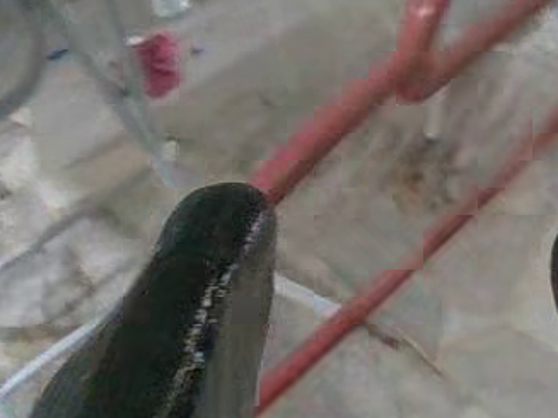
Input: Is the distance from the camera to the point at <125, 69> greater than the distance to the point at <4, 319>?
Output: Nope
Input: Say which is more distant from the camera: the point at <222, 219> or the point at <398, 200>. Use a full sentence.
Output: When the point at <222, 219> and the point at <398, 200> are compared by camera distance, the farther is the point at <398, 200>.
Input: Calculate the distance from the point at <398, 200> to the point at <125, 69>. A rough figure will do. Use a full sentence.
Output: Measured point to point, the point at <398, 200> and the point at <125, 69> are 48 centimeters apart.
